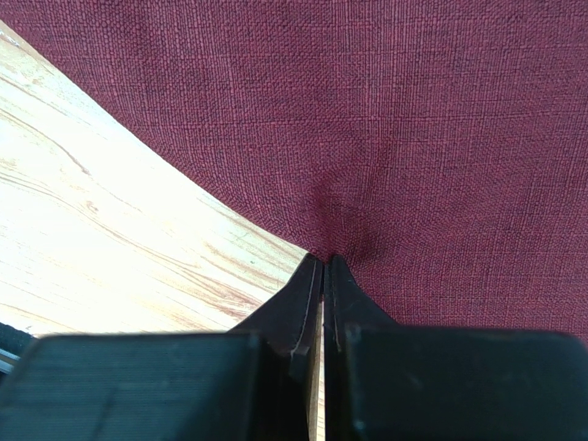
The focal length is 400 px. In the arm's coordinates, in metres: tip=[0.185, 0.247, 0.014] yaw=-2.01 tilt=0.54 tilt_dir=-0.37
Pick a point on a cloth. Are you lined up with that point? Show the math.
Cloth: pixel (467, 143)
Spot straight below the gripper: (320, 262)
Gap right in the picture ≈ 0.049 m
Gap up in the picture ≈ 0.046 m
Picture right, in the arm's axes = (cos(yaw), sin(yaw)) = (cos(-2.01), sin(-2.01)) = (-0.425, -0.905)
Picture up, in the arm's axes = (-sin(yaw), cos(yaw)) = (0.905, -0.425)
Move = gap right · picture right + gap up · picture up = 0.049 · (-0.425, -0.905) + 0.046 · (0.905, -0.425) = (0.021, -0.064) m
New position = tip + move = (0.185, 0.247) + (0.021, -0.064) = (0.206, 0.183) m
Length of the move = √(0.021² + (-0.064)²) = 0.067 m
Lined up (within 0.02 m)? 0.067 ≥ 0.02, so no
